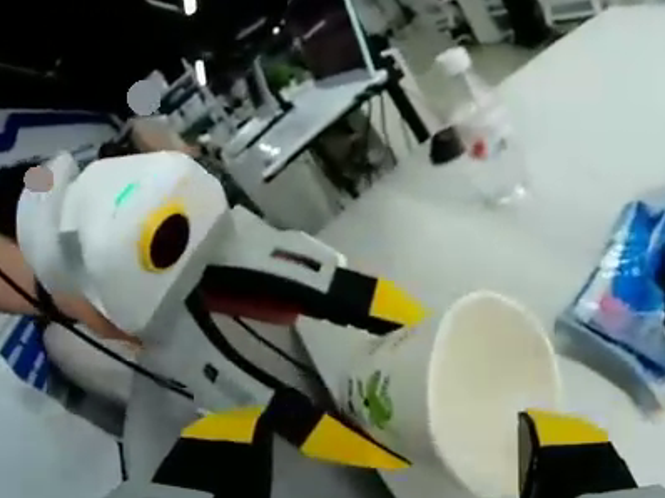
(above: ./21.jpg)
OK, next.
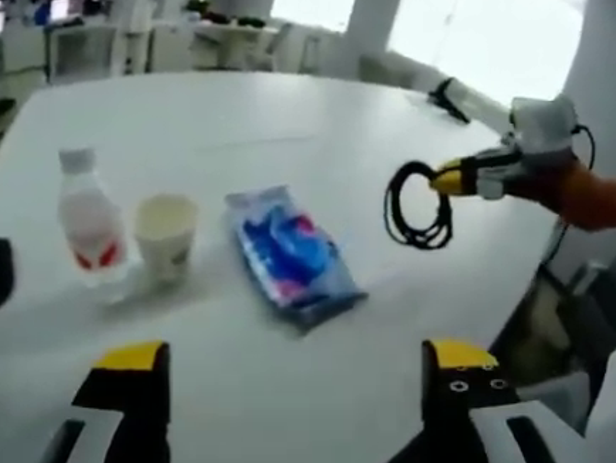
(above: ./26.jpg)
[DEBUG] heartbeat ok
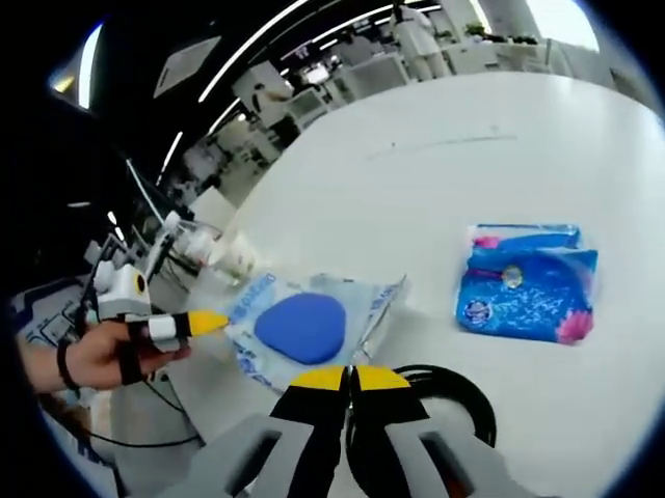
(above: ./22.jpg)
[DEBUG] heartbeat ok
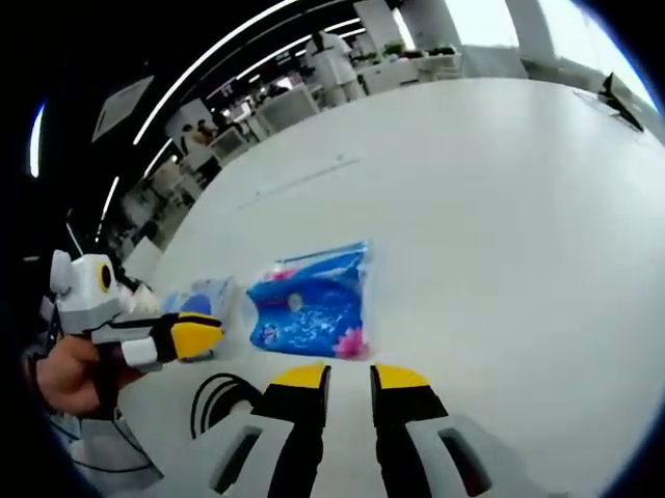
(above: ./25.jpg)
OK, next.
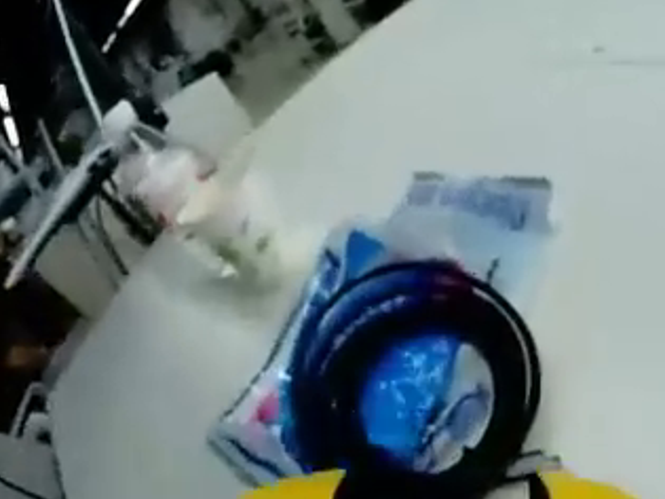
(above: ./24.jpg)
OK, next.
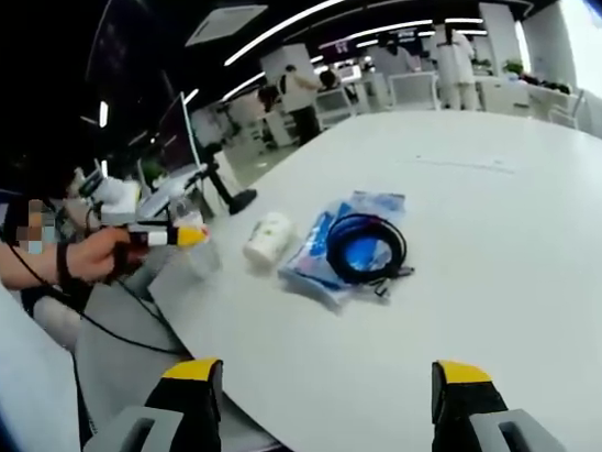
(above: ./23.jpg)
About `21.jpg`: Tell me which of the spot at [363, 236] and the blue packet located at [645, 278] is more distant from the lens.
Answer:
spot at [363, 236]
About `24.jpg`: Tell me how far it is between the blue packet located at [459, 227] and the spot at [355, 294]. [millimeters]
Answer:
70
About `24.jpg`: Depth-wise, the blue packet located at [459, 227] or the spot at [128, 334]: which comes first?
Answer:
blue packet located at [459, 227]
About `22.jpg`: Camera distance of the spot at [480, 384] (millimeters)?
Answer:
120
